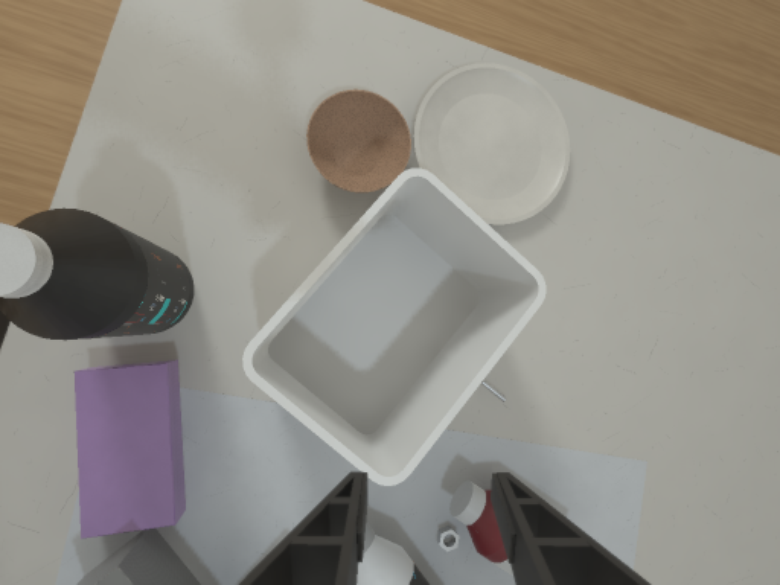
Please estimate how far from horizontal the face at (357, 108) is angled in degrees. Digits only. 52
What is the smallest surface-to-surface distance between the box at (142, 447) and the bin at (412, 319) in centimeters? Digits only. 6
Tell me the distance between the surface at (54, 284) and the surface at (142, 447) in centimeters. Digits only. 17
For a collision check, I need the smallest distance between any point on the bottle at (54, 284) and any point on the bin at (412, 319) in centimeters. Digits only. 6
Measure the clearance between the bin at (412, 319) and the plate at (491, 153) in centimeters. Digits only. 3
